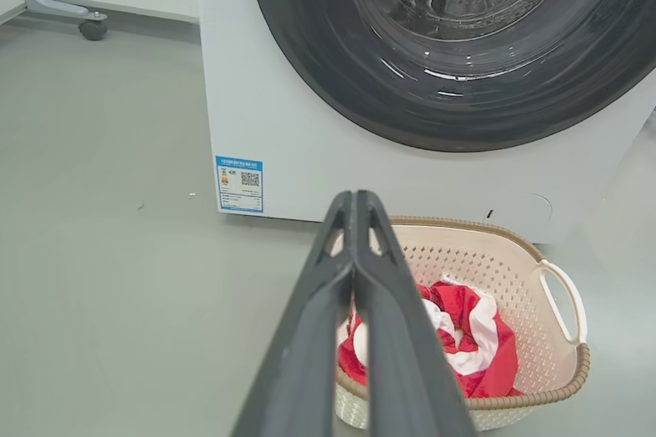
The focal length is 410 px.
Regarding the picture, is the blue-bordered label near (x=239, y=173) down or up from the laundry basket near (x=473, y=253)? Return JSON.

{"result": "up"}

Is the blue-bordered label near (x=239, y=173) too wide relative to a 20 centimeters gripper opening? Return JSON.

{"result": false}

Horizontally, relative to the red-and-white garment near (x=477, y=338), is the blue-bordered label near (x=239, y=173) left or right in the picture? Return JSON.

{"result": "left"}

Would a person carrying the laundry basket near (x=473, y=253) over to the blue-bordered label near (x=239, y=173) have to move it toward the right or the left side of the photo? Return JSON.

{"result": "left"}

